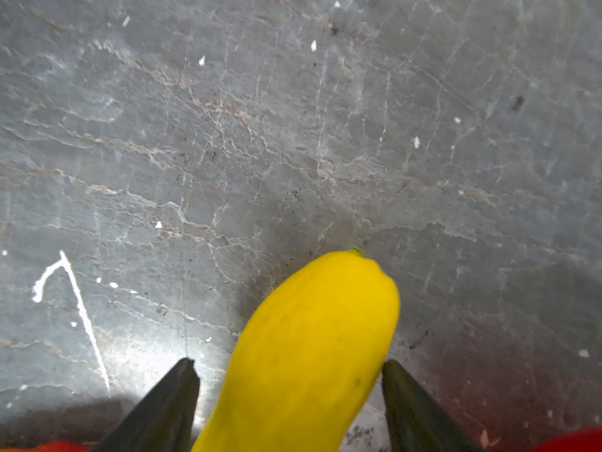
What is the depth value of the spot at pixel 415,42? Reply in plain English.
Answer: From where the picture was taken, the spot at pixel 415,42 is about 13.5 cm away.
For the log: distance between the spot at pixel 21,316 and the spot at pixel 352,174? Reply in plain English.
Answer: The spot at pixel 21,316 and the spot at pixel 352,174 are 17.1 cm apart.
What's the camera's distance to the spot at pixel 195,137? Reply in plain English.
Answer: In this image, the depth of the spot at pixel 195,137 is roughly 12.2 cm.
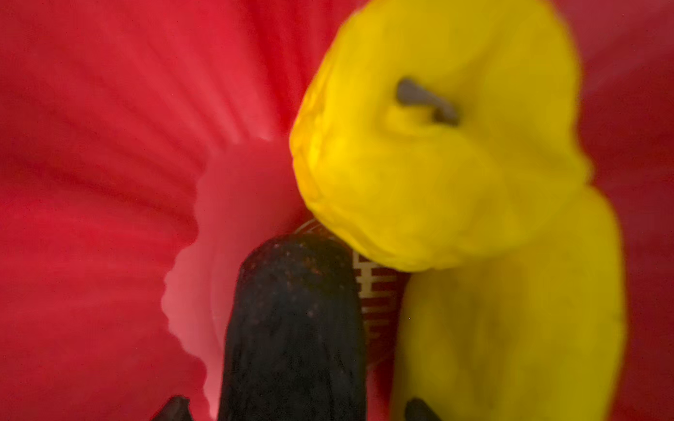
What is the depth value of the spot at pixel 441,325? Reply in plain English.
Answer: From where the picture was taken, the spot at pixel 441,325 is about 9.8 cm away.
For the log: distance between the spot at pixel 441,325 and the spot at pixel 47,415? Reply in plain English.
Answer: The spot at pixel 441,325 and the spot at pixel 47,415 are 11.8 cm apart.
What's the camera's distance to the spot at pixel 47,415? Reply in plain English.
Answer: In this image, the depth of the spot at pixel 47,415 is roughly 8.5 cm.
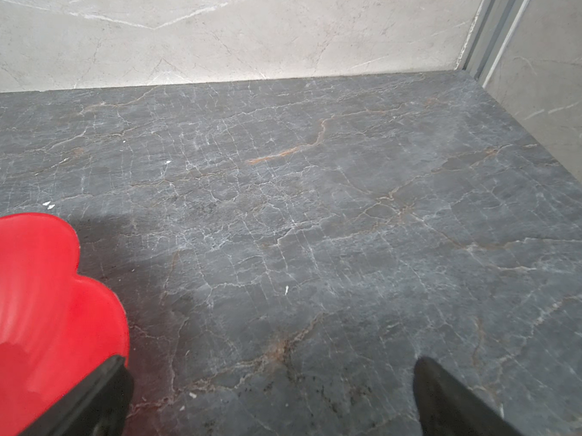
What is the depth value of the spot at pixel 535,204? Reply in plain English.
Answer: From where the picture was taken, the spot at pixel 535,204 is about 25.1 cm away.
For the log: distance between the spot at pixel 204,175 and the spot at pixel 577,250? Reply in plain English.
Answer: The spot at pixel 204,175 and the spot at pixel 577,250 are 30.1 cm apart.
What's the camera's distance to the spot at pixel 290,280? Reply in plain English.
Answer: In this image, the depth of the spot at pixel 290,280 is roughly 20.7 cm.
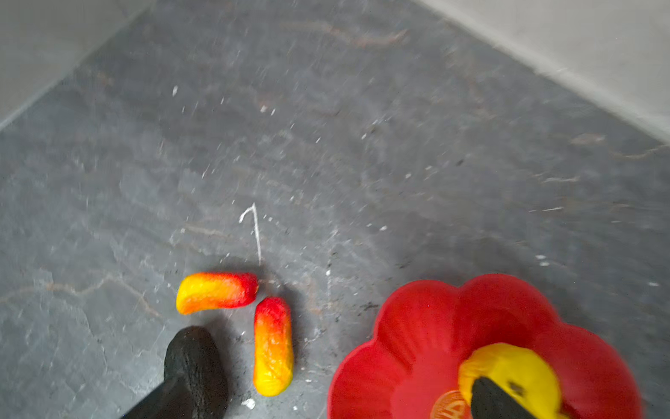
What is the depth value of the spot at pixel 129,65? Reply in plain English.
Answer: From where the picture was taken, the spot at pixel 129,65 is about 42.0 cm away.
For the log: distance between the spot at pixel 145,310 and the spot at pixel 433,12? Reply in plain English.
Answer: The spot at pixel 145,310 and the spot at pixel 433,12 are 52.1 cm apart.
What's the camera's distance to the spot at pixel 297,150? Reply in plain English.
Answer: In this image, the depth of the spot at pixel 297,150 is roughly 36.2 cm.
